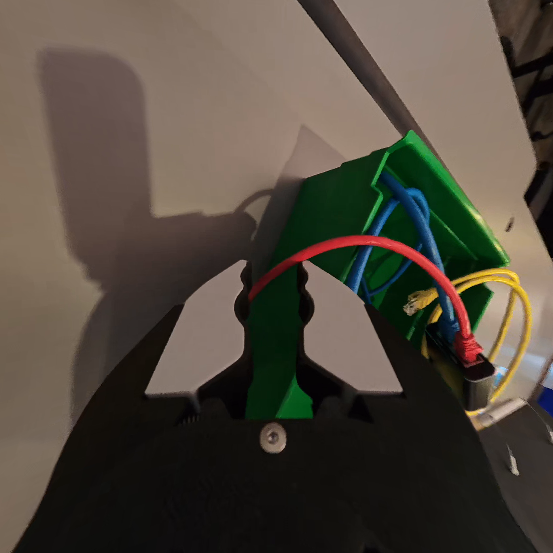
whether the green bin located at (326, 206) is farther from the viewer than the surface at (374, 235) Yes
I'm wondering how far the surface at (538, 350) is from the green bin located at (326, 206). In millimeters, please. It's about 1368 mm.
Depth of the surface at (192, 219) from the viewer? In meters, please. Looks like 0.179 m.
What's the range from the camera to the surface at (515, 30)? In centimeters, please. I'd say 136.9 cm.
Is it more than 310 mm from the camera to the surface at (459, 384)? No
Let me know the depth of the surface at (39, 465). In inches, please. It's 6.9 in away.
